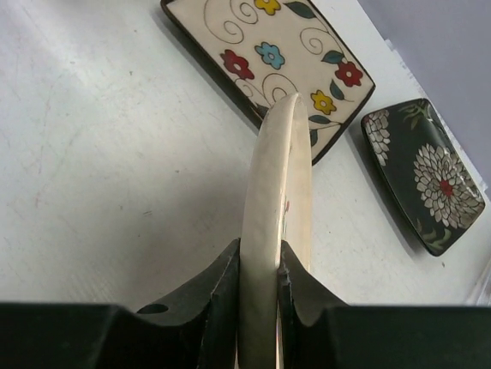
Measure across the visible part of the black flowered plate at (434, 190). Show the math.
Actual size: about 19.5 cm
Edges: (389, 107), (460, 236)
Apparent size = sqrt((460 - 389)^2 + (236 - 107)^2) = 147 px
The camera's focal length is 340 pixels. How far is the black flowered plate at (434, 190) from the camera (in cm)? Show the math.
Depth = focal length * actual size / apparent size = 340 * 19.5 / 147 = 45.1 cm
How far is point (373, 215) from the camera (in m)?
0.40
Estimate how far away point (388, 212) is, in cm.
41.5
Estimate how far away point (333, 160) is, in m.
0.39
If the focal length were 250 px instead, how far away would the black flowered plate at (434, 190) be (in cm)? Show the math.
Depth = focal length * actual size / apparent size = 250 * 19.5 / 147 = 33.2 cm
